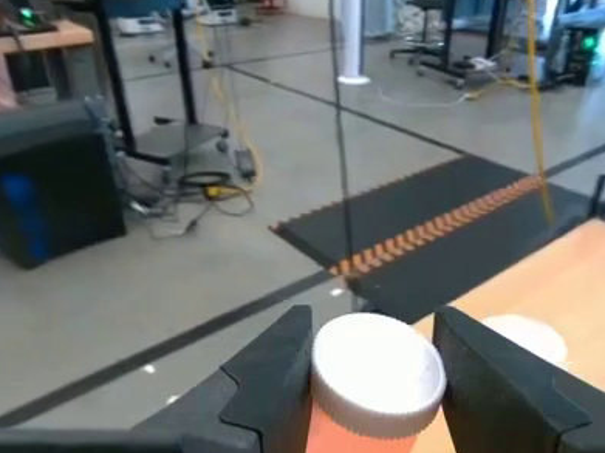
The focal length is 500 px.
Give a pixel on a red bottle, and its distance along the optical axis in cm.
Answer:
(365, 407), 8.4 cm

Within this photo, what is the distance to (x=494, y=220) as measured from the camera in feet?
7.582

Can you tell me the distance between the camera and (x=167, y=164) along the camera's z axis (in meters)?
2.717

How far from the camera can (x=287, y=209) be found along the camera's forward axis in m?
2.463

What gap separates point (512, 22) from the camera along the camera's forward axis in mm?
4283

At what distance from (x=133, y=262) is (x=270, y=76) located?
2931 mm

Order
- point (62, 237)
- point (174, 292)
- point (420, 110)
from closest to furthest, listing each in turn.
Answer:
point (174, 292) → point (62, 237) → point (420, 110)

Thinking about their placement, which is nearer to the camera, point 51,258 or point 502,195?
point 51,258

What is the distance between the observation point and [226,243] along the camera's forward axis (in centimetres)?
220.4

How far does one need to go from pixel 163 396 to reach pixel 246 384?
1.526m

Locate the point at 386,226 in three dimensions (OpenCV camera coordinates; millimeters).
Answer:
(382, 1, 2279)

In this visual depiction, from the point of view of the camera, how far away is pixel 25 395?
149.2 cm

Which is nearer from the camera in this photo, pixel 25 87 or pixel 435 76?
pixel 25 87

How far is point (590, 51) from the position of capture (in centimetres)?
411.3

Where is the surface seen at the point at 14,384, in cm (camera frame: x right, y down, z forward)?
(-87.3, 48.0, 153.1)

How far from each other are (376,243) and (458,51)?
317.0 centimetres

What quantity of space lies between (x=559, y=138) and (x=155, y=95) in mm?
2826

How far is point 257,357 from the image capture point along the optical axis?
0.263 ft
